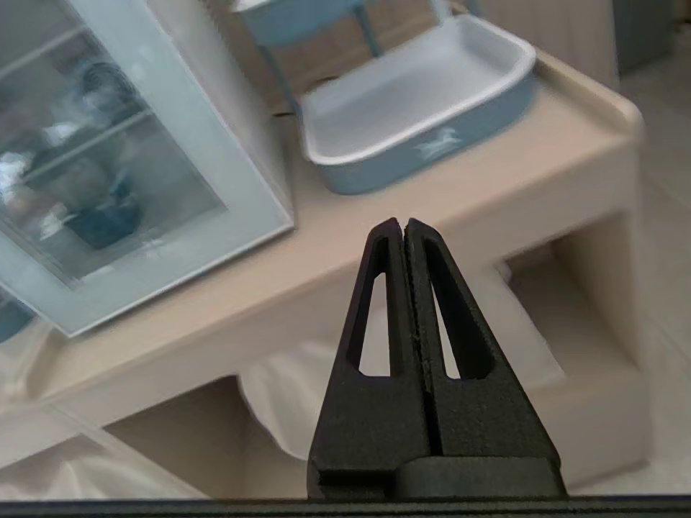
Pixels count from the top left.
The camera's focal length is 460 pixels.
Can you tell if the surface at (651, 429) is closer to the camera than the surface at (687, 342)?

Yes.

distance camera the surface at (147, 293)
(in centimetres)

68.1

Taking depth into account, what's the distance between the surface at (147, 293) and the surface at (651, 429)? (in centimetres)

100.2

If you stretched a string from the surface at (40, 96) straight to the surface at (243, 178), how long would it be? (in centimetres)

22.9

Work out how far the surface at (40, 96) is from the camera's viewpoint. (in centimetres)

52.0

What is the distance between the camera and the surface at (575, 191)? (in centimetres)

55.2

Report the depth value at the surface at (243, 178). (in centimetres)

60.1

